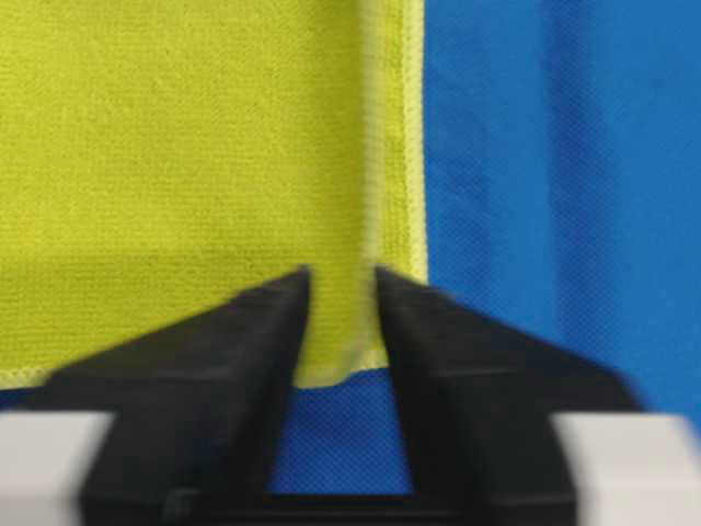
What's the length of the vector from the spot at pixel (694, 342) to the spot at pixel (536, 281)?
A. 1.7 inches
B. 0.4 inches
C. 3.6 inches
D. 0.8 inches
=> A. 1.7 inches
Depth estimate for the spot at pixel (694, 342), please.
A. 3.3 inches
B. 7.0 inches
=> B. 7.0 inches
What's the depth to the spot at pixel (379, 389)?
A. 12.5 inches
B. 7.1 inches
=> B. 7.1 inches
